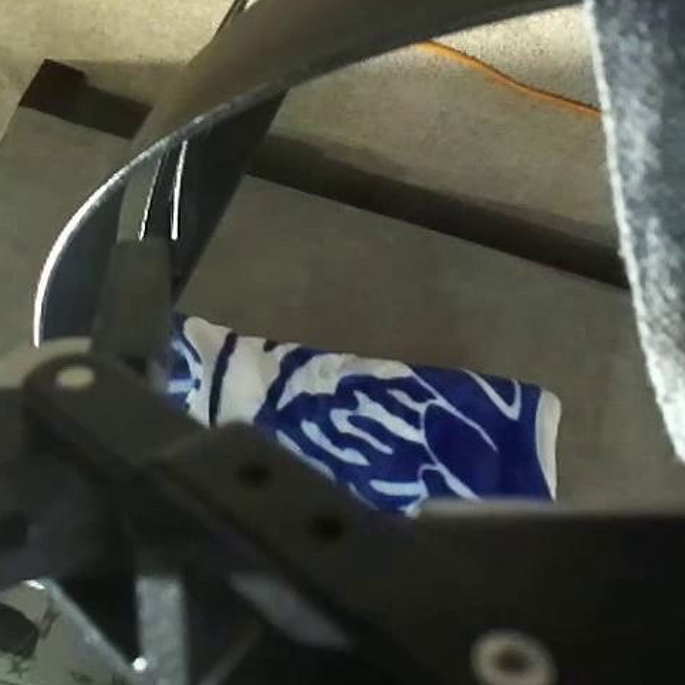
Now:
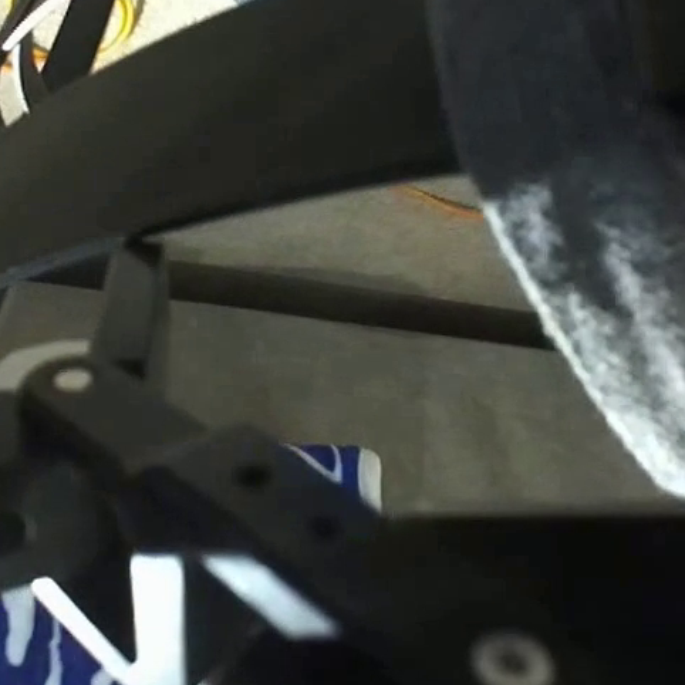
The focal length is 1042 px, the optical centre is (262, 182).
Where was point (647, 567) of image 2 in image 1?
on the gripper
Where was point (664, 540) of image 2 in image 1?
on the gripper
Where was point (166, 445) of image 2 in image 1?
on the gripper
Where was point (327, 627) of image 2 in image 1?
on the gripper
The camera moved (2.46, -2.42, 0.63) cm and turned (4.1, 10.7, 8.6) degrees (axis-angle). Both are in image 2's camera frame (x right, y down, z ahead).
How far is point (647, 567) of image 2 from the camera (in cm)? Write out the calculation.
Match in image 1: it moves with the camera, so can't triangulate
Estimated depth ≈ 8.9 cm
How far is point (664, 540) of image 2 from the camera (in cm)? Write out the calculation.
Match in image 1: it moves with the camera, so can't triangulate
Estimated depth ≈ 9.4 cm
